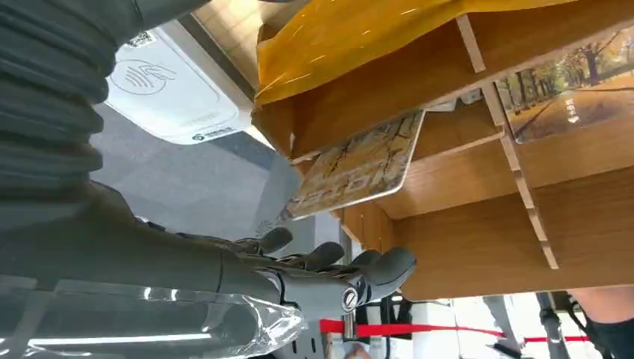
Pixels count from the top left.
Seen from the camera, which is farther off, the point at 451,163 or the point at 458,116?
Looks like the point at 451,163.

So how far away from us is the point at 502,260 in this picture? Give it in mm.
200 mm, roughly.

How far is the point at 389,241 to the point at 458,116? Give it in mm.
Straight line: 122 mm.

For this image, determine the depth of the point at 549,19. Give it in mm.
Depth: 114 mm.

